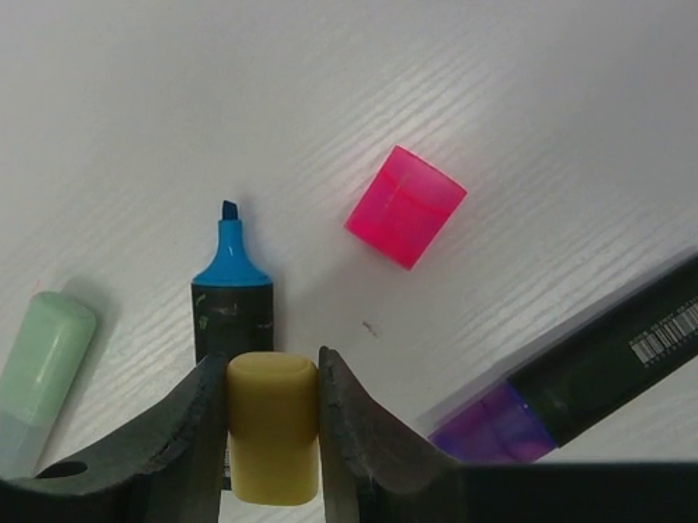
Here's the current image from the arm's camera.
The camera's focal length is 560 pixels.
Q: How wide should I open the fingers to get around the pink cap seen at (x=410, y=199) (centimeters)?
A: 2.5 centimeters
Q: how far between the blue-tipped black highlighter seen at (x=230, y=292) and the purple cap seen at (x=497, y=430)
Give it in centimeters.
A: 9.5 centimeters
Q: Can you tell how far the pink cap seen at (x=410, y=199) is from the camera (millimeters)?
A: 171 millimeters
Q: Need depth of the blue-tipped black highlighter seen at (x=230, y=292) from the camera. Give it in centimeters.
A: 17.8 centimeters
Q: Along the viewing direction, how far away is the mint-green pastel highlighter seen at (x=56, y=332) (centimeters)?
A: 18.7 centimeters
